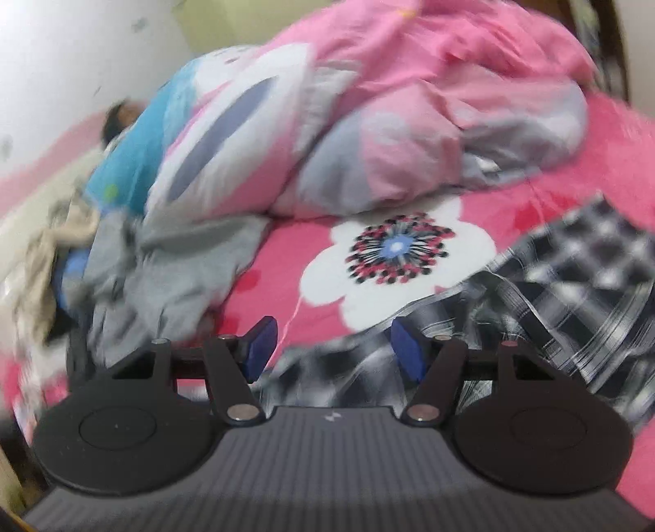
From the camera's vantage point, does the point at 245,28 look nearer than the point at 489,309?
No

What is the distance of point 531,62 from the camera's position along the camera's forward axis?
0.448 m

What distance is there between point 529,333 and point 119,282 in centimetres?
54.6

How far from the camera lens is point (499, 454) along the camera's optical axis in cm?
4.0

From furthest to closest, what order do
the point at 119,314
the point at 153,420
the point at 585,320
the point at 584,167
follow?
1. the point at 119,314
2. the point at 584,167
3. the point at 585,320
4. the point at 153,420

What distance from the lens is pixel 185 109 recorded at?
58.1 cm

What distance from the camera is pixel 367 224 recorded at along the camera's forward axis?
1.372 feet

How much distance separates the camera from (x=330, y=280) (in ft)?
1.214

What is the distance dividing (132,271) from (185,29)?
225.0 centimetres

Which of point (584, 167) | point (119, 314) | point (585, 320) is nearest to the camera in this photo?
point (585, 320)

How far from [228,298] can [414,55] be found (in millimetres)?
504

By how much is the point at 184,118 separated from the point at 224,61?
0.589ft

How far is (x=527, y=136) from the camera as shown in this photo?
32.7 centimetres

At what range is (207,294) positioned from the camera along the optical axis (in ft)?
1.268

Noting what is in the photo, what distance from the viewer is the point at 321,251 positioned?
1.373 ft

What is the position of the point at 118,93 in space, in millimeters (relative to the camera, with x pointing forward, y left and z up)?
(1234, 1235, 944)

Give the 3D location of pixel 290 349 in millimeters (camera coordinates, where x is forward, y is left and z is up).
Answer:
(301, 44, -94)

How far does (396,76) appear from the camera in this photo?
0.427 meters

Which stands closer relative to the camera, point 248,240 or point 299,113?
point 299,113

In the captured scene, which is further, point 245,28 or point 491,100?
point 245,28

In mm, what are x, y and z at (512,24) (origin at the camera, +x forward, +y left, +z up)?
(452, -411, 535)

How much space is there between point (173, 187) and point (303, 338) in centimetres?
31.8

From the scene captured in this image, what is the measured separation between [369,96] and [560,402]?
462 millimetres
